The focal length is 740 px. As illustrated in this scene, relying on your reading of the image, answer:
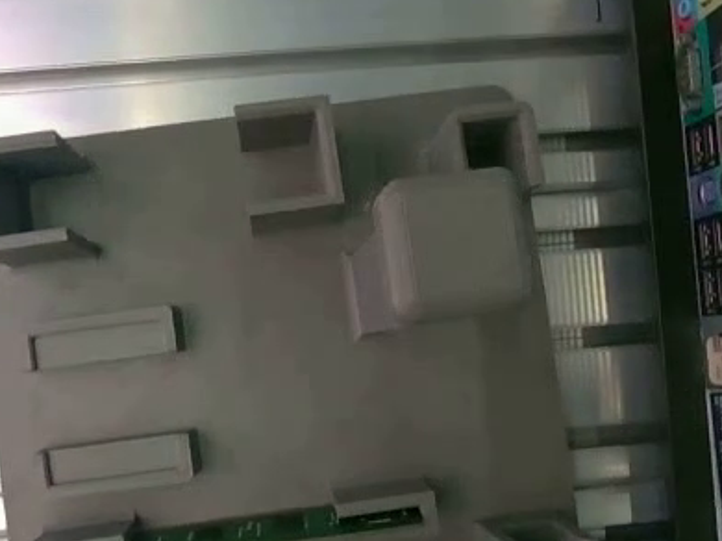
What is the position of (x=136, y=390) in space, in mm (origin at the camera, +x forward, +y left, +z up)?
(269, 85, -45)

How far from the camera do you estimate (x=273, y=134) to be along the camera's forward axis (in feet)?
0.871

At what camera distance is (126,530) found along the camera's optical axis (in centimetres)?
25.1

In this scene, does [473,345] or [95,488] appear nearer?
[95,488]

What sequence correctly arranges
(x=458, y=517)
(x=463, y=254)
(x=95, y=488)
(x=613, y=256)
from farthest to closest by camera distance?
(x=613, y=256), (x=458, y=517), (x=95, y=488), (x=463, y=254)

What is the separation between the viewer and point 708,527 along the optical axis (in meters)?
0.281

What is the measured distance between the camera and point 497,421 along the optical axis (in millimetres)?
286

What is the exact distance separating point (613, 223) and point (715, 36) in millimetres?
75

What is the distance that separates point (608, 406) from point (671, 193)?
3.36 inches

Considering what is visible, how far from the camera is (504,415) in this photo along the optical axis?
11.27 inches

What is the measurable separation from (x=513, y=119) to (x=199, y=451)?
16.5 centimetres

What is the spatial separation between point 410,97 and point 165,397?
5.90 inches

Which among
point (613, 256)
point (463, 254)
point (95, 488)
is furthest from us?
point (613, 256)

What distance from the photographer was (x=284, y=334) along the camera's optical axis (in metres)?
0.278

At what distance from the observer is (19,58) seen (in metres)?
0.284

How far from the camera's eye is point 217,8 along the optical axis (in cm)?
29.4

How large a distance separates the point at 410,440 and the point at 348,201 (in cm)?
9.5

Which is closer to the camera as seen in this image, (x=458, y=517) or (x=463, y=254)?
(x=463, y=254)

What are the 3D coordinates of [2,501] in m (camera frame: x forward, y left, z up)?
(0.261, 0.135, -0.087)

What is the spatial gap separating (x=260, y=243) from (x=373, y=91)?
3.02 inches

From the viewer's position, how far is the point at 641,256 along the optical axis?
12.01 inches

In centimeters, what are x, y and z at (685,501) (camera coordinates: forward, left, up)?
(28.1, -12.1, -8.7)

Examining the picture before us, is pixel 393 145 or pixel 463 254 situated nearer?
pixel 463 254
